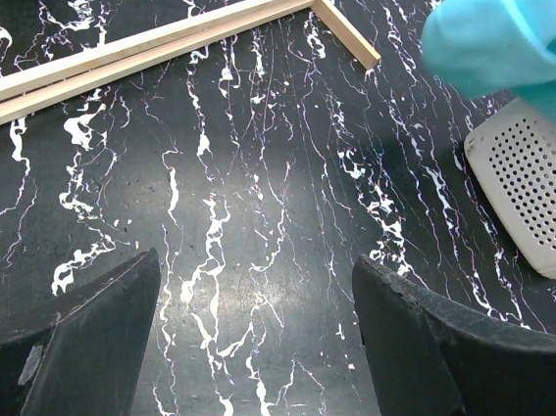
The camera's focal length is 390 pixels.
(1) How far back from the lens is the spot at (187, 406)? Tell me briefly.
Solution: The depth of the spot at (187, 406) is 312 mm.
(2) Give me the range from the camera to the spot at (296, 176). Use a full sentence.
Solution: In camera coordinates, the spot at (296, 176) has a depth of 447 mm.
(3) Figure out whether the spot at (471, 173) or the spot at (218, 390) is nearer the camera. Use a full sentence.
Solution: Comparing the spot at (218, 390) and the spot at (471, 173), the smaller distance from the camera belongs to the spot at (218, 390).
